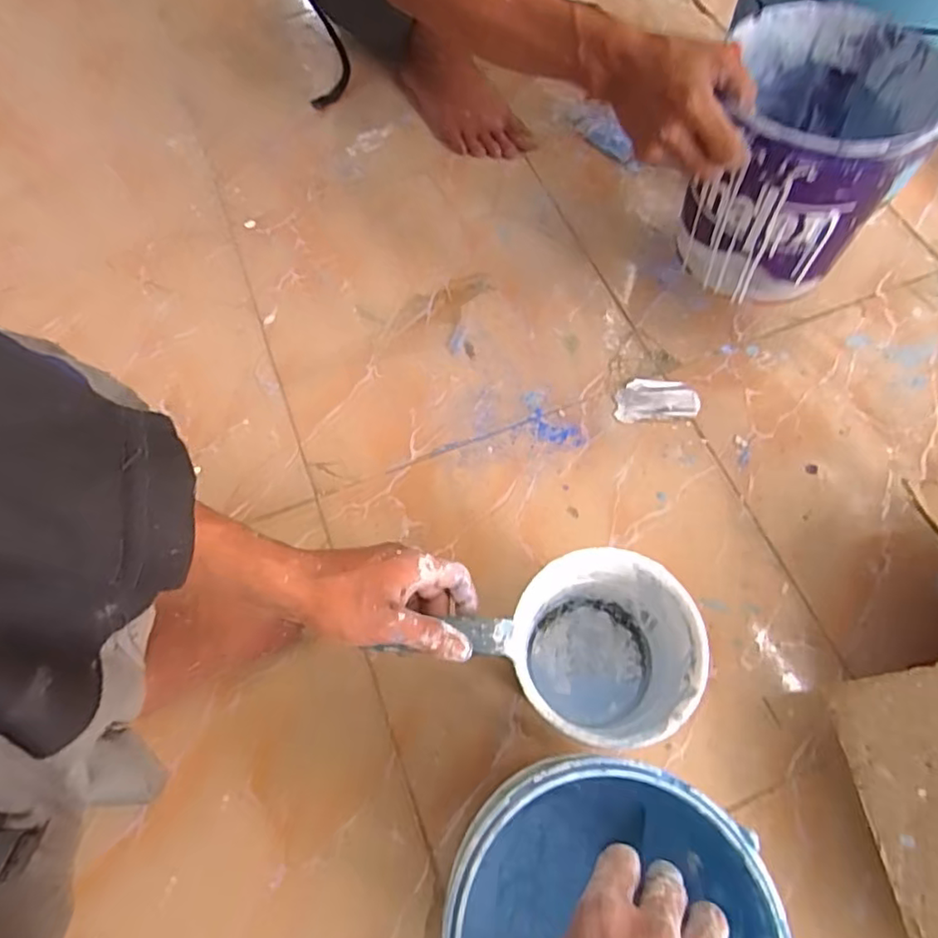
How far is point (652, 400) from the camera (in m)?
0.666
